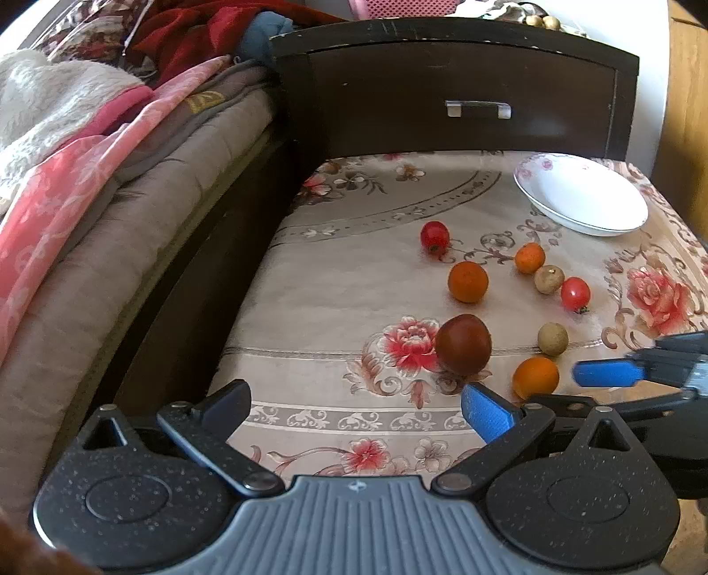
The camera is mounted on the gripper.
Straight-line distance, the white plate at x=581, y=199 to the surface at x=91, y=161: fifty-two centimetres.
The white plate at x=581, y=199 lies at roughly thirty-four centimetres from the camera.
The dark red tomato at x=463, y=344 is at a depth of twenty-one centimetres.
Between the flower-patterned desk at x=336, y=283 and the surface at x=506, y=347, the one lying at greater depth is the flower-patterned desk at x=336, y=283.
